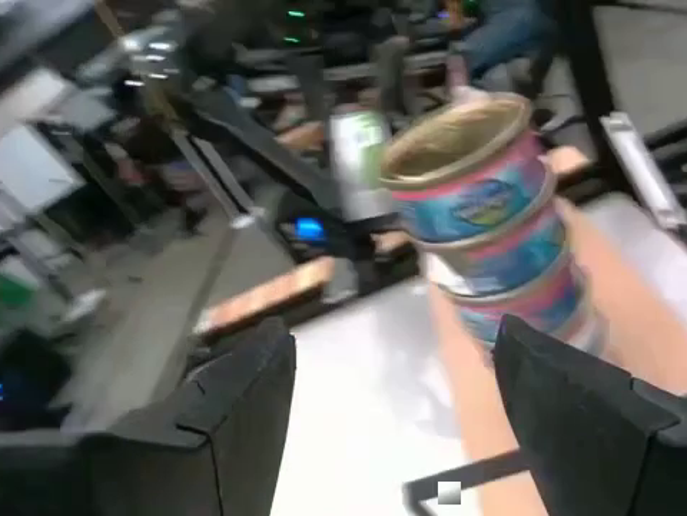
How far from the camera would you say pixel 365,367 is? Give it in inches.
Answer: Pixel 365,367 sits about 24.7 in away.
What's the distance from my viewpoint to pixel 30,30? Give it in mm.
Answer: Around 4051 mm.
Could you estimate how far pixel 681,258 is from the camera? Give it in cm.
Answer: Roughly 50.1 cm from the viewpoint.
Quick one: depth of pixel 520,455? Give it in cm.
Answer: It's roughly 37.6 cm from the lens.
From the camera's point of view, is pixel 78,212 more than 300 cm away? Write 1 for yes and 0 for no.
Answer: 1
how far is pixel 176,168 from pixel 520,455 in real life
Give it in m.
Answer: Best guess: 4.772 m.
